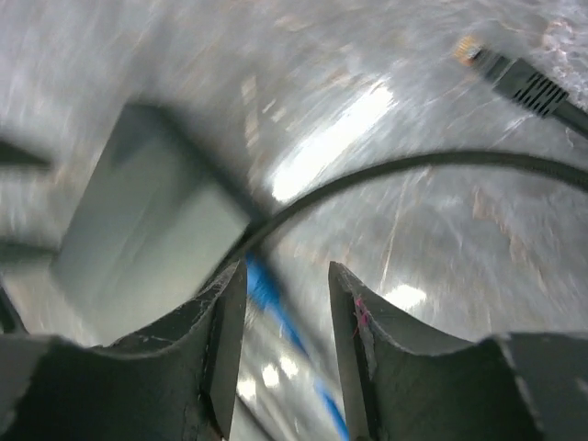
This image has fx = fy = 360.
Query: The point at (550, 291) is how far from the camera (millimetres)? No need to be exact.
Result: ~147 mm
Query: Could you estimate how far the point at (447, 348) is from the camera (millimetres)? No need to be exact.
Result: ~60 mm
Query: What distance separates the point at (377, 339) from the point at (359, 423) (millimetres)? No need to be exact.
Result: ~27 mm
